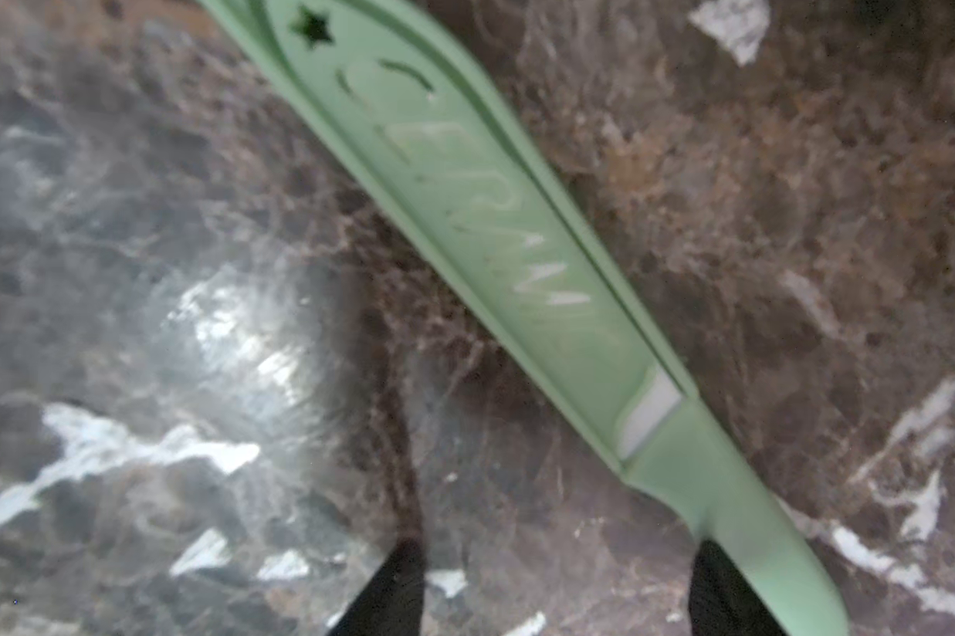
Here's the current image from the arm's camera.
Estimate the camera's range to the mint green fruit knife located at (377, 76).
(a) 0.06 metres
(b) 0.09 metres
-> (a) 0.06 metres
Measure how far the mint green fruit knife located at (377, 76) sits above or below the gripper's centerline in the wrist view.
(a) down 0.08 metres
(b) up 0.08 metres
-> (b) up 0.08 metres
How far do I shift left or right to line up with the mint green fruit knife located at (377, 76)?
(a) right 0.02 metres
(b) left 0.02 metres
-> (b) left 0.02 metres
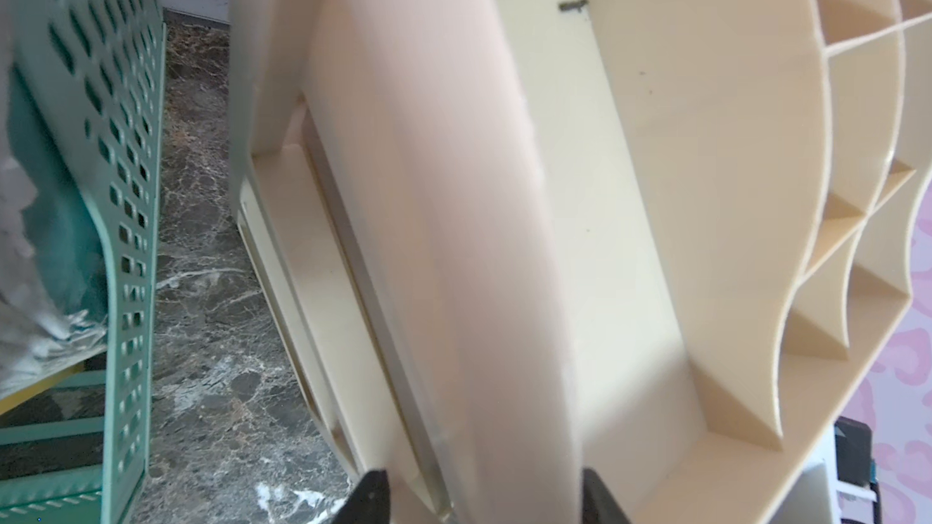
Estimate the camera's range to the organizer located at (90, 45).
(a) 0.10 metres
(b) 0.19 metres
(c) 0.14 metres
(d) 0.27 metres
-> (c) 0.14 metres
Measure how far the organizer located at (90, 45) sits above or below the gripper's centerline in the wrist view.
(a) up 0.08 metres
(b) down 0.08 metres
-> (a) up 0.08 metres
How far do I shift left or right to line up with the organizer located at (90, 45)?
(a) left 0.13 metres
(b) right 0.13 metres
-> (a) left 0.13 metres
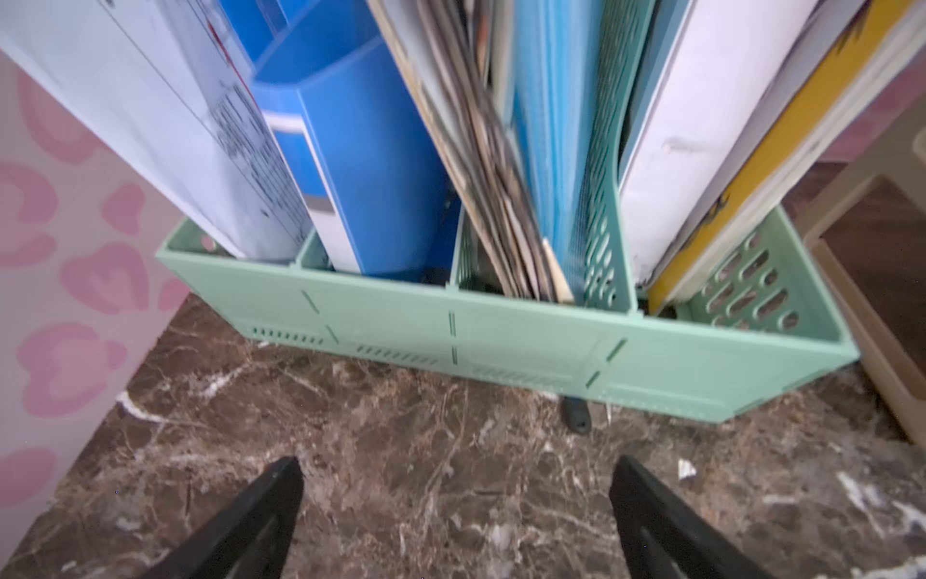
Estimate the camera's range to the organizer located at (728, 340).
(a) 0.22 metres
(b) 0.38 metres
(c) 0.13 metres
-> (c) 0.13 metres
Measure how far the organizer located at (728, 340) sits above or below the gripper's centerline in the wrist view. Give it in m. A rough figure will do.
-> up 0.01 metres
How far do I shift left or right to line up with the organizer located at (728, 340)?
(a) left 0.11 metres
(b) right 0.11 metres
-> (b) right 0.11 metres
